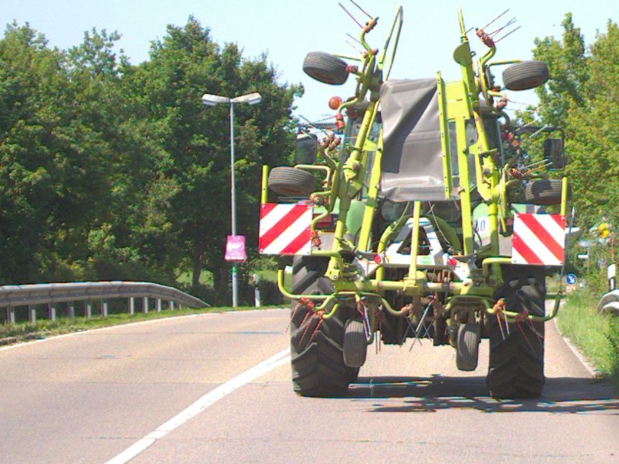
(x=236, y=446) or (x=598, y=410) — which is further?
(x=598, y=410)

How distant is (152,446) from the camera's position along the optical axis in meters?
17.8

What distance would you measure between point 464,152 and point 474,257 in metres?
1.79

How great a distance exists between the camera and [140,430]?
19.2m

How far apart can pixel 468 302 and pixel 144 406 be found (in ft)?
10.1

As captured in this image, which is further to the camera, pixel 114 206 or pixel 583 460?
pixel 114 206

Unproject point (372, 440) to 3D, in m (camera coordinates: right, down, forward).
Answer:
(0.47, 1.54, 18.66)

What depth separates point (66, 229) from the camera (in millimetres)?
71294

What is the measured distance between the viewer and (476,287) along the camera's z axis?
2066cm

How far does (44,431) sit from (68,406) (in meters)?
2.59

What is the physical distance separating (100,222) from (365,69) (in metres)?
57.9

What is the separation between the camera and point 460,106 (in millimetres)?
20135

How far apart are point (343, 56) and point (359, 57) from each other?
0.20m

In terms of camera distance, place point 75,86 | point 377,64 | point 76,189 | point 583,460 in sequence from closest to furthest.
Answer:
point 583,460 → point 377,64 → point 76,189 → point 75,86

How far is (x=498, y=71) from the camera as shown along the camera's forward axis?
68.2ft

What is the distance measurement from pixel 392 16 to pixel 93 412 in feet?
13.5

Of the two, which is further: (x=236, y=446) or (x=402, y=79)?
(x=402, y=79)

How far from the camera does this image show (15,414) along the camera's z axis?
2079 cm

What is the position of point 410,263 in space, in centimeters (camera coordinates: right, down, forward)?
(83, 26, 2064)

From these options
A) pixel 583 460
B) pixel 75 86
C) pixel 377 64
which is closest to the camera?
pixel 583 460

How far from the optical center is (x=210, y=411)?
21008 mm

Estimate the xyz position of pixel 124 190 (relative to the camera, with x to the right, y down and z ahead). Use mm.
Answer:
(-5702, -1277, 77566)

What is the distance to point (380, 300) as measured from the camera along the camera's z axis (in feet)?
67.3
